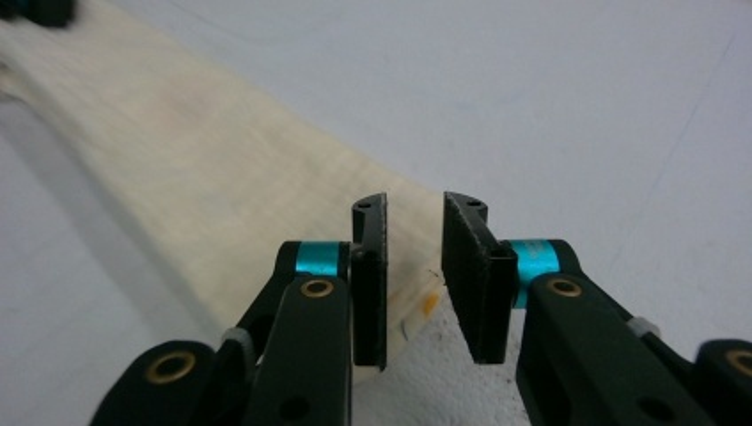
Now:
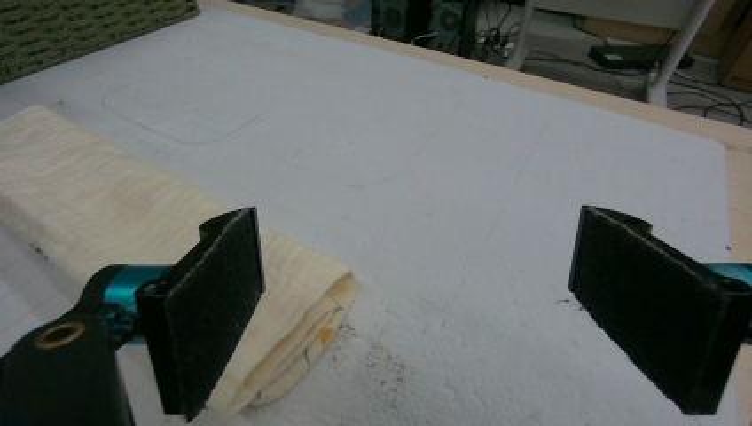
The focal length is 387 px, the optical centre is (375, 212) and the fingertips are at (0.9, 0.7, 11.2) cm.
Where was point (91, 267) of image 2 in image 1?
[132, 180]
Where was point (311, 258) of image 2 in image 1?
[415, 197]
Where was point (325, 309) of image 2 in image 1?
[432, 270]
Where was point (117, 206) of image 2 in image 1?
[167, 109]
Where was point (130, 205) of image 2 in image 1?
[181, 108]
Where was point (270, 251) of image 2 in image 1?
[359, 181]
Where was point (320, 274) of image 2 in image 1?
[429, 221]
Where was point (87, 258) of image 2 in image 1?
[129, 168]
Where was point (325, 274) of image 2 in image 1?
[436, 222]
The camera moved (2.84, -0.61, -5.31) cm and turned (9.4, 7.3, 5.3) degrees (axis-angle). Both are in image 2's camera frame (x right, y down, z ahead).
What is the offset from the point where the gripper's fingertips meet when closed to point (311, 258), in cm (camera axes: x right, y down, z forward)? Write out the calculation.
Match in image 1: (415, 197)
Lens distortion: small
Without the rotation = (415, 197) rotated by (-9.4, -7.3, -5.3) degrees = (367, 259)
Disparity in x = 367 − 311 = 56 px
Pixels from centre = 367 − 375 = -8 px
Depth = (focal length × move right − pixels from centre × move ahead) / disparity = (387 × 2.84 − (-8) × (-5.31)) / 56 = (1099.08 − 42.48) / 56 = 1056.6 / 56 = 18.9 cm
Right of the camera = (x − centre x) × depth / focal length = (311 − 375) × 18.9 / 387 = -3.1 cm
Down from the camera = (y − centre y) × depth / focal length = (258 − 212) × 18.9 / 387 = 2.2 cm
Offset = (right, down, depth) − fingertips = (-3.1, 2.2, 18.9) − (0.9, 0.7, 11.2) = (-4.0, 1.5, 7.7) cm
If I closed now, would that point be between the fingertips? no
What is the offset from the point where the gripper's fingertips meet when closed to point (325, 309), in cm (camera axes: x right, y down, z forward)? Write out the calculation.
Match in image 1: (432, 270)
Lens distortion: small
Without the rotation = (432, 270) rotated by (-9.4, -7.3, -5.3) degrees = (392, 333)
Disparity in x = 392 − 325 = 67 px
Pixels from centre = 392 − 375 = 17 px
Depth = (focal length × move right − pixels from centre × move ahead) / disparity = (387 × 2.84 − 17 × (-5.31)) / 67 = (1099.08 − (-90.27)) / 67 = 1189.35 / 67 = 17.8 cm
Right of the camera = (x − centre x) × depth / focal length = (325 − 375) × 17.8 / 387 = -2.3 cm
Down from the camera = (y − centre y) × depth / focal length = (309 − 212) × 17.8 / 387 = 4.5 cm
Offset = (right, down, depth) − fingertips = (-2.3, 4.5, 17.8) − (0.9, 0.7, 11.2) = (-3.2, 3.8, 6.6) cm
If I closed now, would that point be between the fingertips? no
